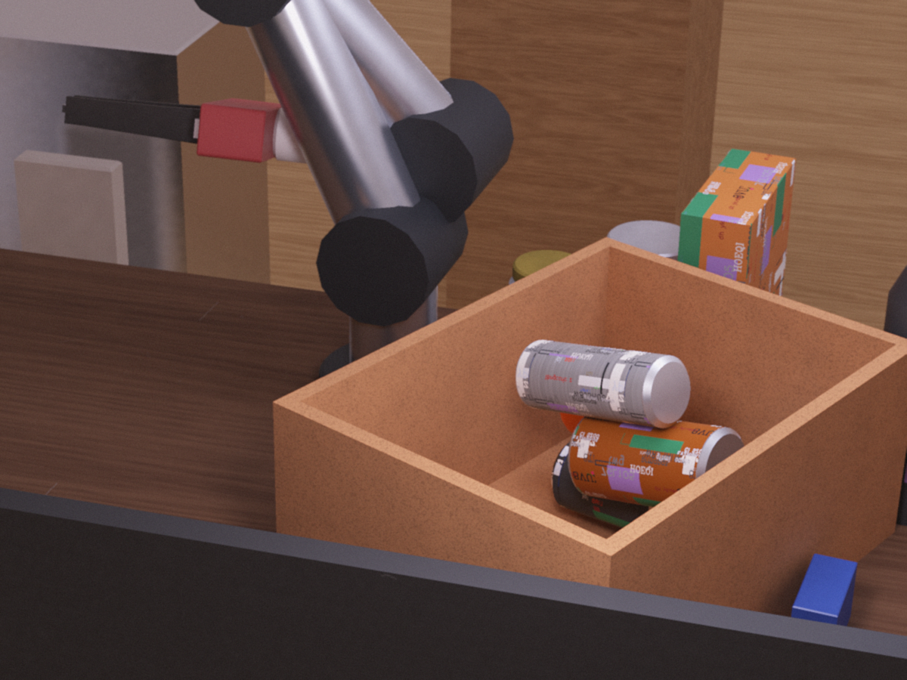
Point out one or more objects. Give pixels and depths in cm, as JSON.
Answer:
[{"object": "can", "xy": [603, 383], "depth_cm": 141.4}]

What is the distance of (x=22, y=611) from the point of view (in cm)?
112.9

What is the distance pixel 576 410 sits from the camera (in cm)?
144.8

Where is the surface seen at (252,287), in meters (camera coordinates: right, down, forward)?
(-0.203, -0.053, 1.960)

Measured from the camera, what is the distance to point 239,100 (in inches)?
68.79

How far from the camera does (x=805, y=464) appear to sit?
4.583 ft

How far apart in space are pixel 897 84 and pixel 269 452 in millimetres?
3820

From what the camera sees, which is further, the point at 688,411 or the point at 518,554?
the point at 688,411

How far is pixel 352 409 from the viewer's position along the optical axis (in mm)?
1442

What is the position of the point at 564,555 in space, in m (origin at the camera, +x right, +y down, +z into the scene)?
(0.071, 0.138, 1.245)

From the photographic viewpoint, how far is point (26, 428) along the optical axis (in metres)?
1.70

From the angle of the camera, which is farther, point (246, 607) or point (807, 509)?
point (807, 509)

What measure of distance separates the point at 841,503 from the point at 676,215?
2139 mm

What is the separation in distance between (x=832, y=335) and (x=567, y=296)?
226 mm

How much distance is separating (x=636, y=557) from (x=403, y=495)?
6.98 inches

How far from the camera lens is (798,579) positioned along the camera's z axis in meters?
1.45

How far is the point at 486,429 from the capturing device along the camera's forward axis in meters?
1.59
